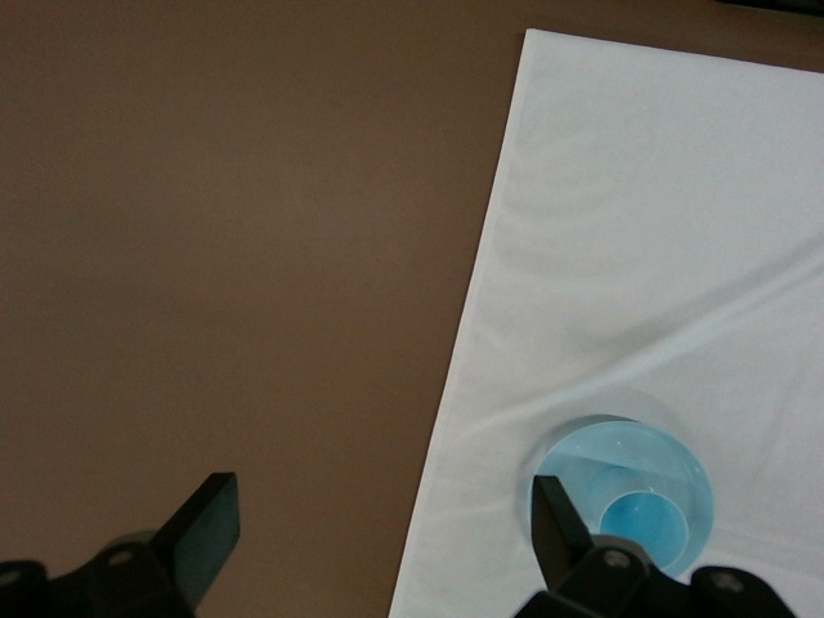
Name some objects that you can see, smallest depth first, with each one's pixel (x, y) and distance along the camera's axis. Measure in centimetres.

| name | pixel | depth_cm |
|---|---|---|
| white cloth | [652, 250] | 49.8 |
| blue plastic cup | [628, 479] | 50.9 |

